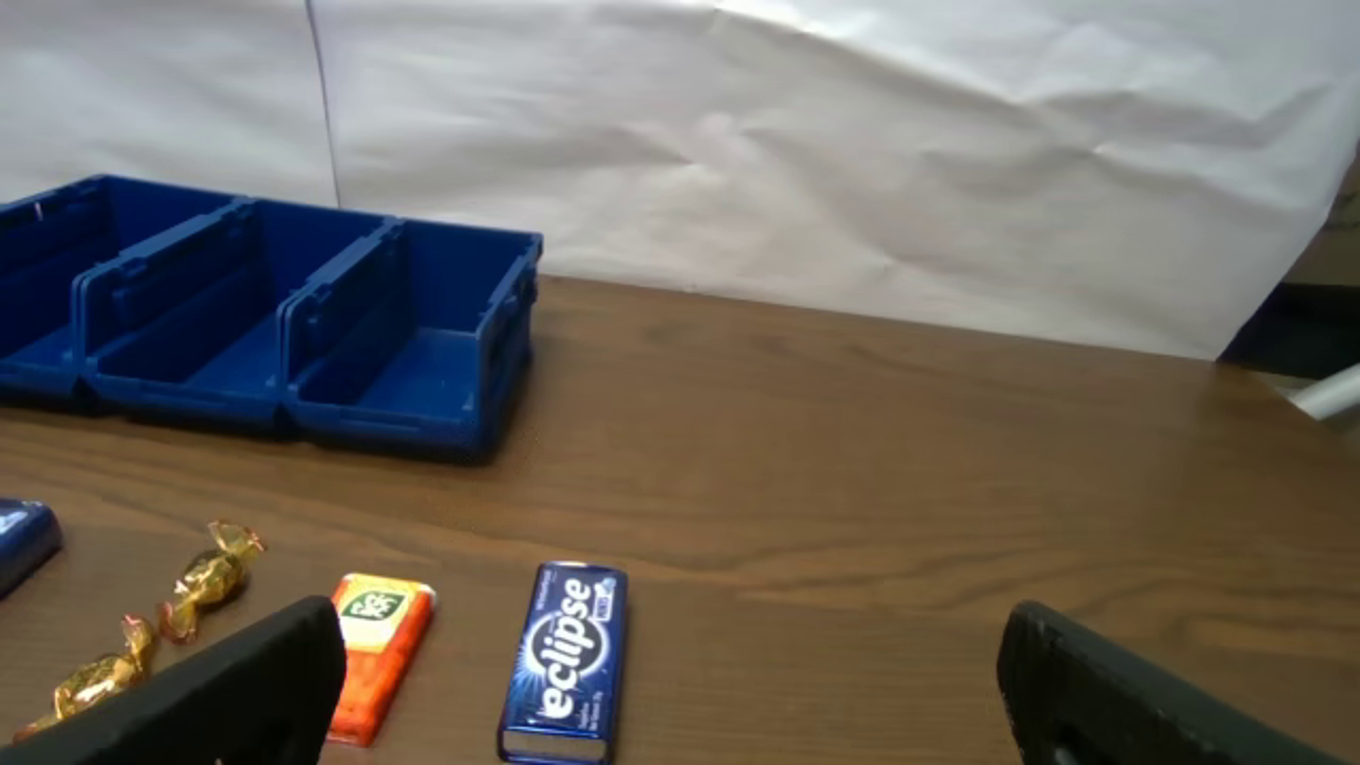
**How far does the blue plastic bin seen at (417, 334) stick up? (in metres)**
0.084

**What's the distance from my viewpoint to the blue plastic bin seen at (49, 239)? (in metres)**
0.412

